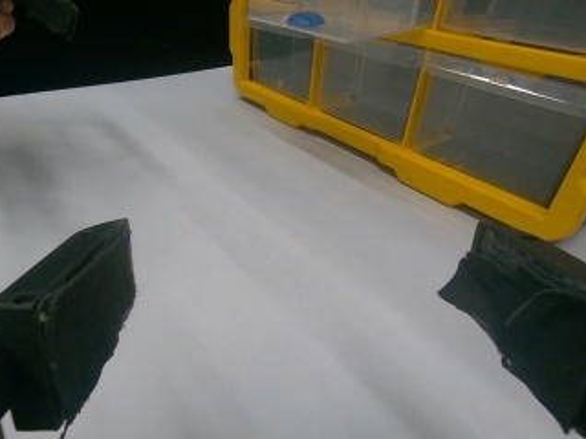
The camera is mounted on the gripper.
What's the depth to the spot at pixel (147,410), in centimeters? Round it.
I'd estimate 17 cm.
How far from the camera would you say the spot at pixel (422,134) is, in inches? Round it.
Approximately 13 in.
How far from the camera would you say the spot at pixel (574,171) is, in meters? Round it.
Depth: 0.26 m.
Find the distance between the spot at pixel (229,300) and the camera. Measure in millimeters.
About 223 mm.
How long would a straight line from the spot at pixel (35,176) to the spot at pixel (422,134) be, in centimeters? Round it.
Close to 33 cm.
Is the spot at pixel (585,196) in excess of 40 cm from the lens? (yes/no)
no
